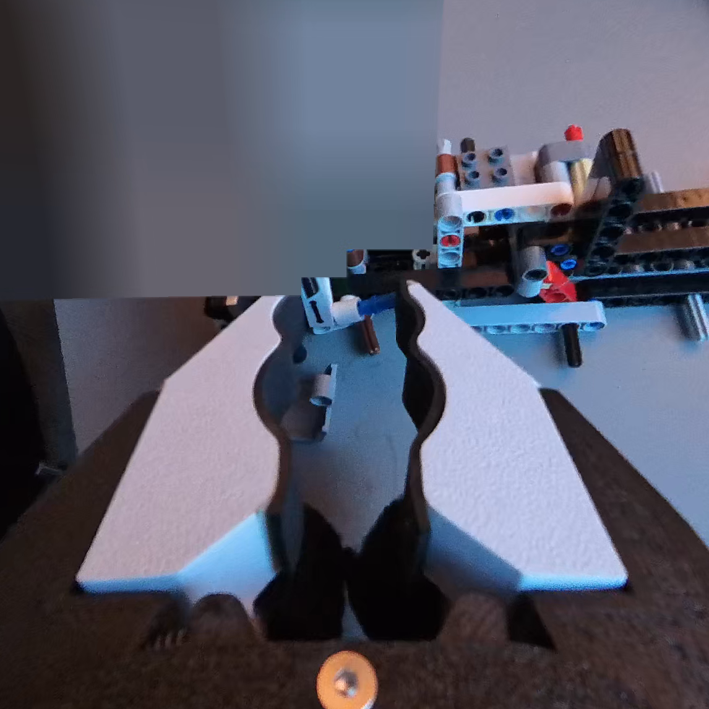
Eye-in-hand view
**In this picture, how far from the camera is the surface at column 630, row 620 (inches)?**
about 2.3 inches

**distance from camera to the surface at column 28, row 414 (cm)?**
about 22.2 centimetres

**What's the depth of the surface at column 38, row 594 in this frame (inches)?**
about 2.5 inches

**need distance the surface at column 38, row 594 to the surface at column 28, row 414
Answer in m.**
about 0.192 metres

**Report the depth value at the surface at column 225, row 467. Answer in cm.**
about 7.9 centimetres

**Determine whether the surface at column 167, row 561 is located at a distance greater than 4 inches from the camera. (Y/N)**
N

